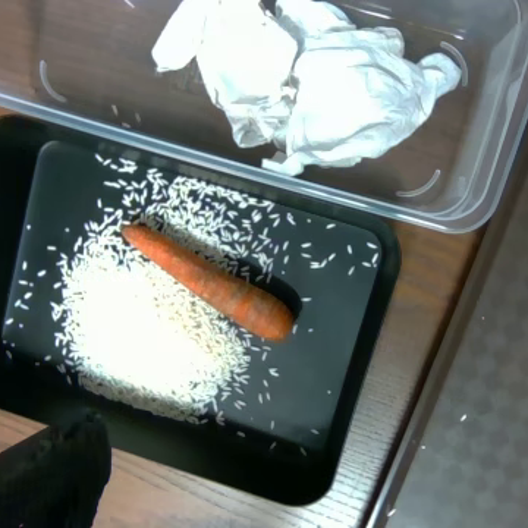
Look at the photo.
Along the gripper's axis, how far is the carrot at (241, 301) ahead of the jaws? Still 0.19 meters.
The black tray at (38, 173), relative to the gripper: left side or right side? The black tray at (38, 173)? left.
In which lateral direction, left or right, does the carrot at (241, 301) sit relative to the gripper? Left!
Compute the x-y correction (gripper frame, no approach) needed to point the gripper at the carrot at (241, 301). Move the gripper 0.05 meters left and 0.08 meters down.
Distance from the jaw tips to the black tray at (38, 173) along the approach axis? I'd say 0.26 meters.
